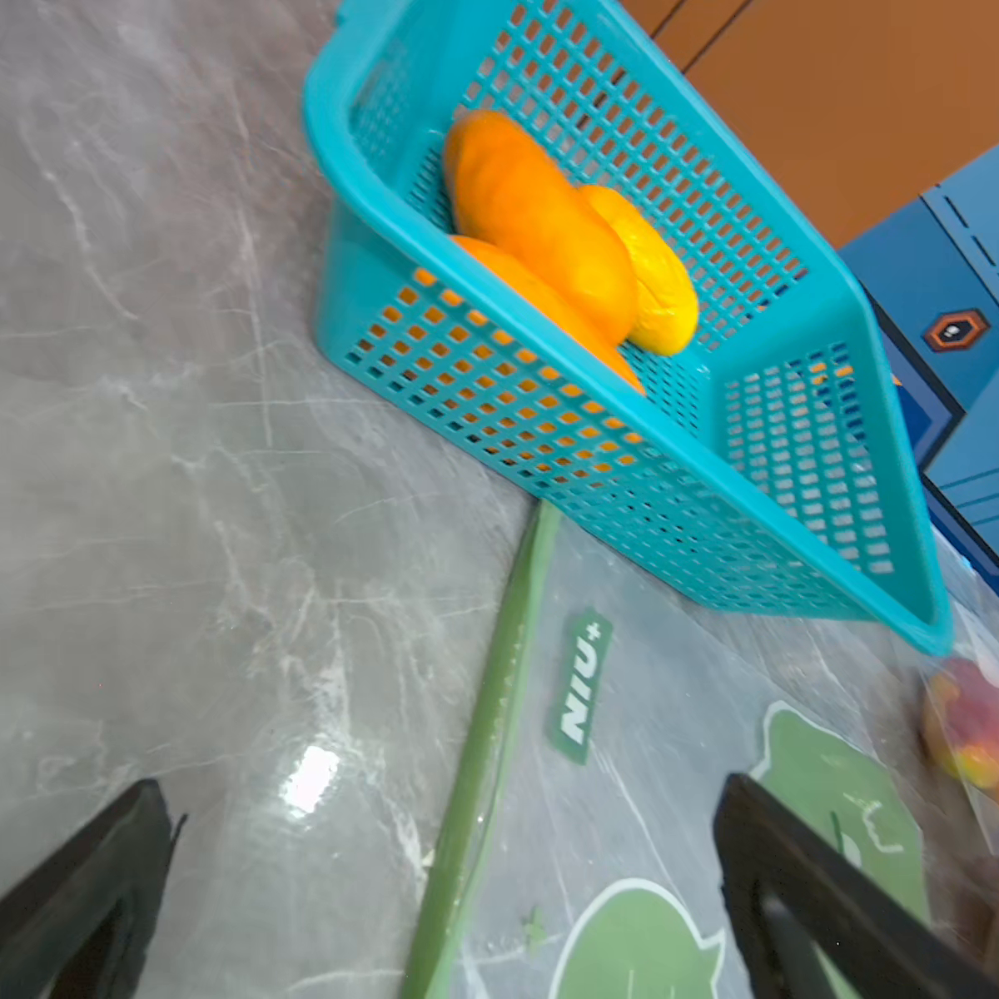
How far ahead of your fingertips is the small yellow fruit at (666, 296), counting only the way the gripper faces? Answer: The small yellow fruit at (666, 296): 30.3 cm.
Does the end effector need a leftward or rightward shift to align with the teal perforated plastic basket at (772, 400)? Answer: For the teal perforated plastic basket at (772, 400), it's right.
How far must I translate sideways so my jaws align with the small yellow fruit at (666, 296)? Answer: 13.9 cm to the right.
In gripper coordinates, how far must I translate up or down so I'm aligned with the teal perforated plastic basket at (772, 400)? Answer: In the gripper's own frame, the vertical correction needed to align with the teal perforated plastic basket at (772, 400) is 3.8 cm down.
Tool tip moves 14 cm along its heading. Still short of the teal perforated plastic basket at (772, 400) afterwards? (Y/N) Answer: Y.
